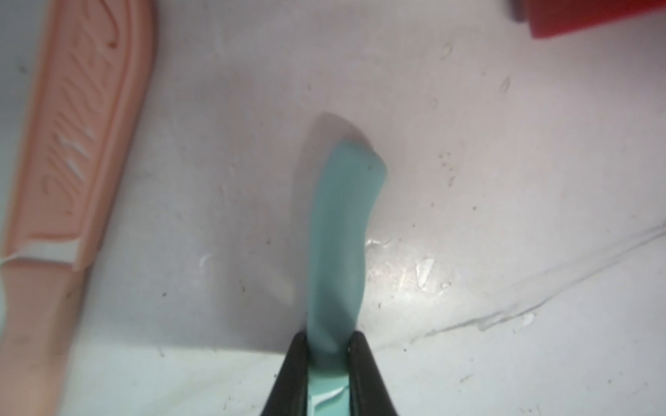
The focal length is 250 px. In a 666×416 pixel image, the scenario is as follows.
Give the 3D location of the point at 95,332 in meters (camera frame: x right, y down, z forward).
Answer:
(-0.080, 0.039, 0.085)

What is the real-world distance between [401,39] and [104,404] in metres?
0.154

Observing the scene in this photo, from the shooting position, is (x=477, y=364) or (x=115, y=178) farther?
(x=477, y=364)

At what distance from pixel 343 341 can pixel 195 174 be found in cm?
7.1

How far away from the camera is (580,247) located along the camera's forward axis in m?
0.098

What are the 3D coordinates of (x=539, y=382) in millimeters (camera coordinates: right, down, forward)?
(99, 78, 124)

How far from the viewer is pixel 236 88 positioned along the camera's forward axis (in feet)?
0.217

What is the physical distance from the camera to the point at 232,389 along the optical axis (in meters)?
0.101

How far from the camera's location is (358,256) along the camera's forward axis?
0.085 meters

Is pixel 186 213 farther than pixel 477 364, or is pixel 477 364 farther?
pixel 477 364

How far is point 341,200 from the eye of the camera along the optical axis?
77mm

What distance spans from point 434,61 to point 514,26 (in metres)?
0.024

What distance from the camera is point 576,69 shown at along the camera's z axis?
2.95 inches

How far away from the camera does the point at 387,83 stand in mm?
70

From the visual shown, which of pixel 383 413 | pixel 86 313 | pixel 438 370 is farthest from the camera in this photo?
pixel 438 370

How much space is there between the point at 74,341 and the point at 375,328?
0.342ft

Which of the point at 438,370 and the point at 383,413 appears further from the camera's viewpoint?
the point at 438,370

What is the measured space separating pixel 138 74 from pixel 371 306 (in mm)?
95

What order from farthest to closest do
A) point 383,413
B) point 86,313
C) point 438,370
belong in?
point 438,370, point 86,313, point 383,413

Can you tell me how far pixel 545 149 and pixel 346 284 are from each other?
0.077 m

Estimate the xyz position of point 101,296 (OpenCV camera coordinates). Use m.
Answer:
(-0.074, 0.026, 0.081)

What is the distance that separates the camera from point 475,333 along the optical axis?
10.7 centimetres

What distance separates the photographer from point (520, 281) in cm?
10.1
